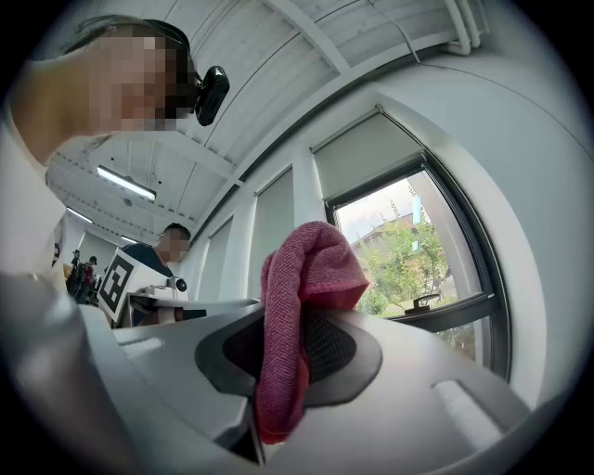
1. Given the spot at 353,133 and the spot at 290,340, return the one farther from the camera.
the spot at 353,133
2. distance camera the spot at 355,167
about 87.5 cm
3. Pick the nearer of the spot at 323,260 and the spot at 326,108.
the spot at 323,260
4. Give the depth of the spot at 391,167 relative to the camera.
about 70.1 cm
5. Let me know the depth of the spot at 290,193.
about 129.6 cm
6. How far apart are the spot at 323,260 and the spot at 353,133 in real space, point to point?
about 135.4 cm
